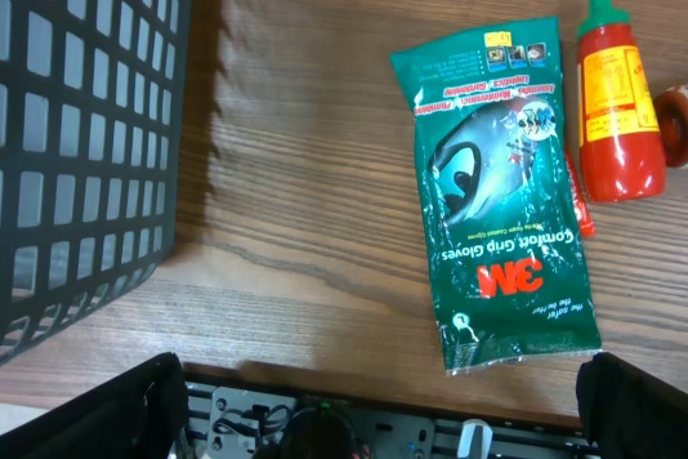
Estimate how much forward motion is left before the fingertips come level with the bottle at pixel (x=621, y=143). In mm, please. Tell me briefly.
Approx. 247 mm.
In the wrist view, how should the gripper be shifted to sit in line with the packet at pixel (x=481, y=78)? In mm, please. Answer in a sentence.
You'd go 75 mm right and 32 mm up.
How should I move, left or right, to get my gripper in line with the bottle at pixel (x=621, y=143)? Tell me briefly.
right
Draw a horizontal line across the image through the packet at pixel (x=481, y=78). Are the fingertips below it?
Yes.
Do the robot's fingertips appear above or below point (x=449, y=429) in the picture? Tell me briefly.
In the picture, the robot's fingertips are above point (x=449, y=429).
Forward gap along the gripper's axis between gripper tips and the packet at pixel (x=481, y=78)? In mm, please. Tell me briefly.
288 mm ahead.
